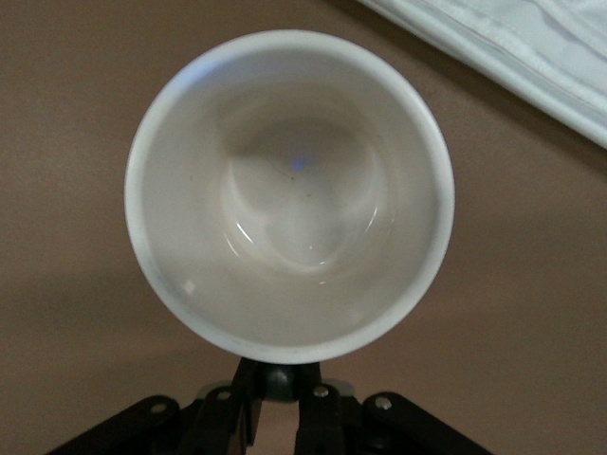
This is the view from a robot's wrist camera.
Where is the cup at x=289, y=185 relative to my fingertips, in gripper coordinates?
3 mm right, 79 mm up and 19 mm forward

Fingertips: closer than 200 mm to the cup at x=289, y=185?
yes

